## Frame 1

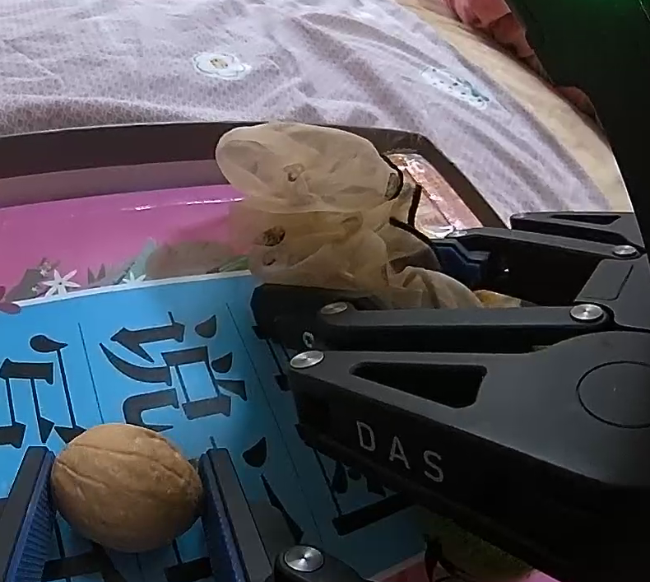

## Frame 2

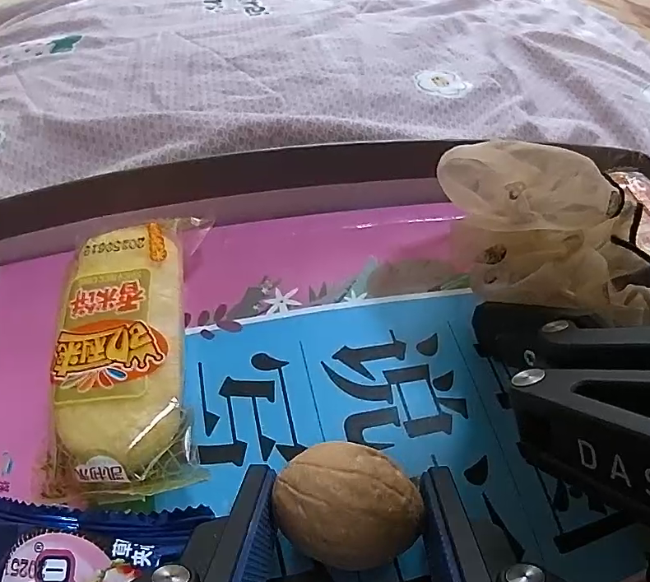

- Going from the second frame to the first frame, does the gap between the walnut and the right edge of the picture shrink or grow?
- Grow.
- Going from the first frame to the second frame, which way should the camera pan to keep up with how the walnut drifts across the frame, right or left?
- Right.
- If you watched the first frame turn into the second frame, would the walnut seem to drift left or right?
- Right.
